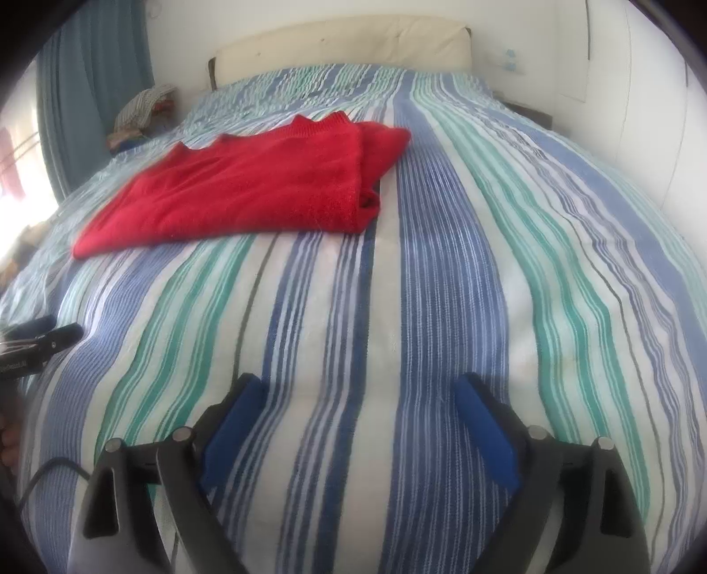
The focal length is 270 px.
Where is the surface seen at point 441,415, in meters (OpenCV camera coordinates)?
(0.029, 0.038, 0.085)

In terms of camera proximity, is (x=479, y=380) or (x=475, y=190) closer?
(x=479, y=380)

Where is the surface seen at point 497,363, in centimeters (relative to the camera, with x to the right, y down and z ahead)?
(5.5, 2.3, 9.5)

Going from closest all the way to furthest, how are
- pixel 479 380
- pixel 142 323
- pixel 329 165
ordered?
pixel 479 380
pixel 142 323
pixel 329 165

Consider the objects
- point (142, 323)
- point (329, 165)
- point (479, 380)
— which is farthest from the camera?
point (329, 165)

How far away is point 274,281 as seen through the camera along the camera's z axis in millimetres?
134

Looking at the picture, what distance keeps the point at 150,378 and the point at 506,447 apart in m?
0.146

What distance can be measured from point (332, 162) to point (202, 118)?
147.4 centimetres

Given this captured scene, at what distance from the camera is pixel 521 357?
0.311ft

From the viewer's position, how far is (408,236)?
15.2 cm

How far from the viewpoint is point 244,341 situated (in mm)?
111

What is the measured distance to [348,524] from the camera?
0.206 feet

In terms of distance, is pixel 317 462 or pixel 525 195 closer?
pixel 317 462

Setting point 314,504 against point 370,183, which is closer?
point 314,504

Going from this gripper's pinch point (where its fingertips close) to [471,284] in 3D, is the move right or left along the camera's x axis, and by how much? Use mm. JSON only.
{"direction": "right", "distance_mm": 54}

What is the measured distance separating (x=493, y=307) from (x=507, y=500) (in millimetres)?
82

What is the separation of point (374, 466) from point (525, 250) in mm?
141

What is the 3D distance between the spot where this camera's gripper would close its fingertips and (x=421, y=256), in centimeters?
7.0

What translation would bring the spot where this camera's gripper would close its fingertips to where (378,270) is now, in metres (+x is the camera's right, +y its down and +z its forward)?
(0.010, -0.053, 0.005)

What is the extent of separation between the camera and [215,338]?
0.113m

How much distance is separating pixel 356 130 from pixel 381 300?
22.7cm

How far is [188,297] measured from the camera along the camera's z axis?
0.131 metres

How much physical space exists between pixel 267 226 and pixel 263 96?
138.9cm

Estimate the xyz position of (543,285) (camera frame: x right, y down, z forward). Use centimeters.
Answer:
(9.8, -1.0, 11.9)

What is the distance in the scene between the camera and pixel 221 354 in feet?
0.352

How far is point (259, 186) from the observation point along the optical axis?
0.616 ft

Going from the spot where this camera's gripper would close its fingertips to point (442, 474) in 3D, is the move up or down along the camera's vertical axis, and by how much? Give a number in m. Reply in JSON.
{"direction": "down", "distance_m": 0.018}
